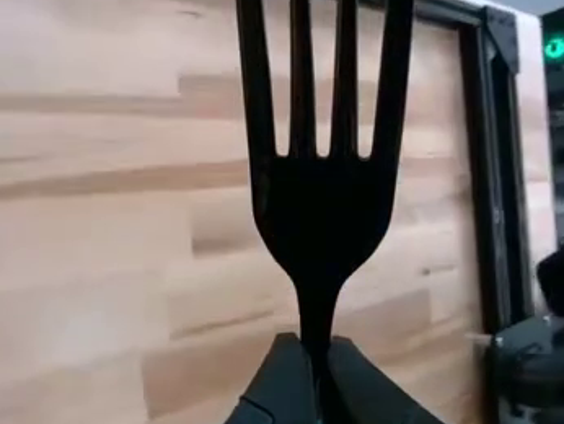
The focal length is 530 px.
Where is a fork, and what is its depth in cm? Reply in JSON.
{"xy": [323, 196], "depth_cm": 9.6}
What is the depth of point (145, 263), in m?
0.310
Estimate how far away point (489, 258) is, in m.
0.540
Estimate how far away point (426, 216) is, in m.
0.486
